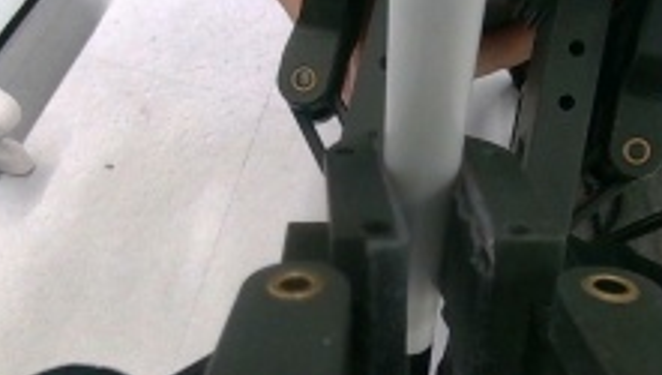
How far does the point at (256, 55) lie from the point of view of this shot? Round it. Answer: approximately 29 cm
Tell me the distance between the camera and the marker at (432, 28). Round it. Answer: approximately 8 cm
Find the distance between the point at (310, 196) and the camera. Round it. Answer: approximately 25 cm
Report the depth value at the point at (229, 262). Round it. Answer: approximately 22 cm
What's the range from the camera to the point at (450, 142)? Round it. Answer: approximately 9 cm
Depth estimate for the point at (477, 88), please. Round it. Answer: approximately 31 cm
